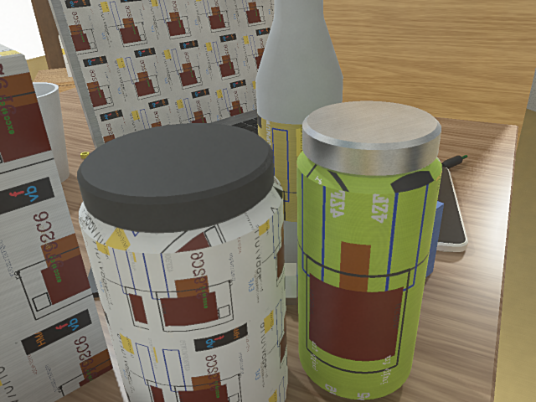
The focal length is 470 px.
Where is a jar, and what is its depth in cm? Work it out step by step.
Location: (363, 242)
Opposite edges: (297, 250), (429, 250)
Size in pixels = 429 − 297 = 132 px
Real size ≈ 6.1 cm
Distance from the camera = focal length × real size / size in pixels = 470 × 6.1 / 132 = 21.7 cm
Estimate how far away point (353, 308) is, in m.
0.217
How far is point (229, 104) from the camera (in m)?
0.617
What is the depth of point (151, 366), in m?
0.196
